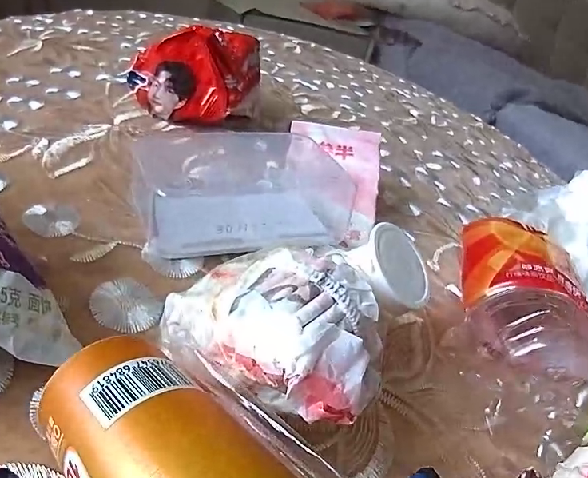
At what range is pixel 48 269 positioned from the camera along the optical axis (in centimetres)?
15.9

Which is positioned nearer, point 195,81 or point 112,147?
point 112,147

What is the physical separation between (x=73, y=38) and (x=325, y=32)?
49.49 inches

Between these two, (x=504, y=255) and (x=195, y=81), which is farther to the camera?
(x=195, y=81)

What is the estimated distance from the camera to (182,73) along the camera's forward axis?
0.264 m

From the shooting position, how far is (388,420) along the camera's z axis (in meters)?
0.154

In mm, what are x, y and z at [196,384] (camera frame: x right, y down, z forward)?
(-21, 31, 99)

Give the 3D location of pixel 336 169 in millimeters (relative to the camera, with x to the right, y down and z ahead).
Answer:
(22, -35, 248)

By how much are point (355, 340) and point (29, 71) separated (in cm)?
32.5

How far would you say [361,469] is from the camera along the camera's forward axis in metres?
0.135

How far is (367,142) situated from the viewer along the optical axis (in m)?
0.258

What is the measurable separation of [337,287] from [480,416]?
97mm

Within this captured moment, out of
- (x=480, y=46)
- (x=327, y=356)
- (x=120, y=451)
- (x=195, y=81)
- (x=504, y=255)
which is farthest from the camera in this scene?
(x=480, y=46)

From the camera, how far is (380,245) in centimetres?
15.2

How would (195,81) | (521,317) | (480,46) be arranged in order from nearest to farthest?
(521,317)
(195,81)
(480,46)

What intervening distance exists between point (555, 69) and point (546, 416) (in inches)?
99.08

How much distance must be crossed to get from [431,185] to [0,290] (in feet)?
0.927

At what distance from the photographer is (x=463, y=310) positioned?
22.0cm

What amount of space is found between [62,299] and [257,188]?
117 millimetres

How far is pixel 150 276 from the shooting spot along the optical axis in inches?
6.78

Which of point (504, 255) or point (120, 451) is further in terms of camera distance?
point (504, 255)

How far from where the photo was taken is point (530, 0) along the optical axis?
1.893 meters

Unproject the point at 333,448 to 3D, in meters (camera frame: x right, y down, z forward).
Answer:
(0.013, 0.062, 0.138)
